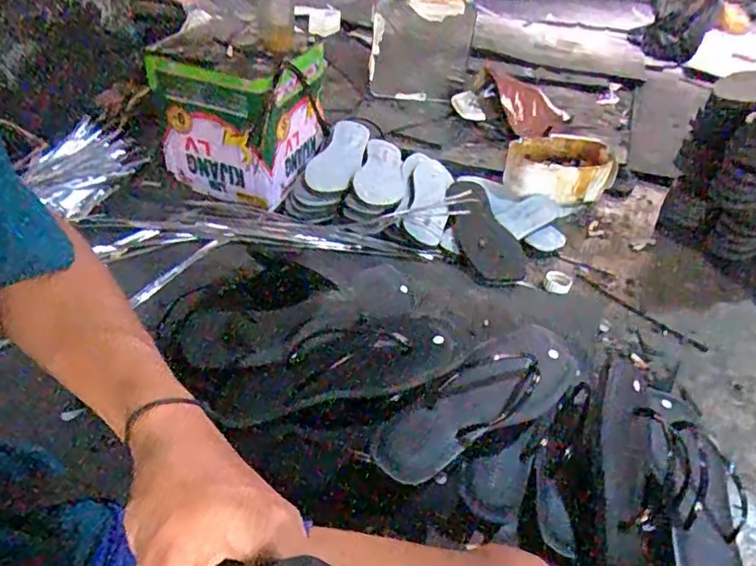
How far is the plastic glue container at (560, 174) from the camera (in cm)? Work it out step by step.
Edge pixels: (505, 158), (615, 177)
Actual size ≈ 21.8 cm
Size in pixels = sqrt((615 - 505)^2 + (177 - 158)^2) = 112 px
Focal length ≈ 560 px
Depth = focal length * actual size / size in pixels = 560 * 21.8 / 112 = 109.0 cm
